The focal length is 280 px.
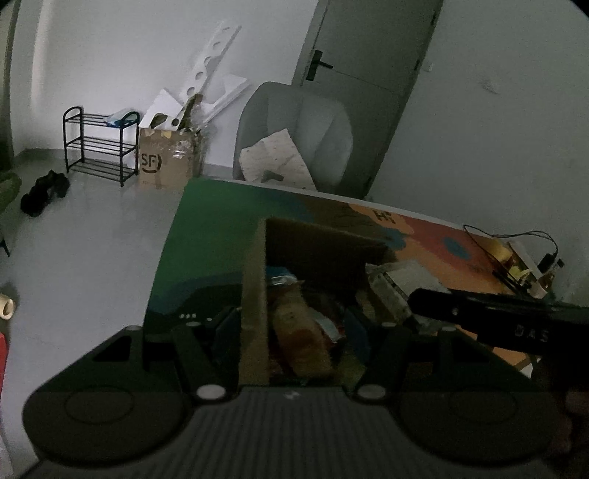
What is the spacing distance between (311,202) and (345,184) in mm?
1741

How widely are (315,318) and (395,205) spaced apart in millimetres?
1778

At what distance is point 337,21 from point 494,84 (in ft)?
3.562

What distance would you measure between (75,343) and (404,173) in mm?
2117

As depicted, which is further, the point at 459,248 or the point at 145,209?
the point at 145,209

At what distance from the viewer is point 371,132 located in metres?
1.914

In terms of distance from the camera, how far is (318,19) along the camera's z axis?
133.2 centimetres

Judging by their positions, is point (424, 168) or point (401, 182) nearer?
point (424, 168)

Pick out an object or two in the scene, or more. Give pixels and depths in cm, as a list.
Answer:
- cardboard box [254,291]: 21.5 cm
- grey chair [294,132]: 105.6 cm

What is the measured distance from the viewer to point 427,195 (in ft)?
4.980

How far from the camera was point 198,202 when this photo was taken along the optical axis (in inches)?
17.65

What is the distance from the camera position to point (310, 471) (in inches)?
1.40

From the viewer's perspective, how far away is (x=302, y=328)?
0.756 ft

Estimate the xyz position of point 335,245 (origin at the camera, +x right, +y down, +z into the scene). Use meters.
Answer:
(0.049, -0.001, 0.301)

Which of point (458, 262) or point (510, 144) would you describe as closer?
point (458, 262)

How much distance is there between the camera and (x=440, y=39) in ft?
4.275

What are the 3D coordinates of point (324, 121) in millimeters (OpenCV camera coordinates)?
(141, -517, 1043)

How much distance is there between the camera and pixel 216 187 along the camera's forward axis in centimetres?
49.8
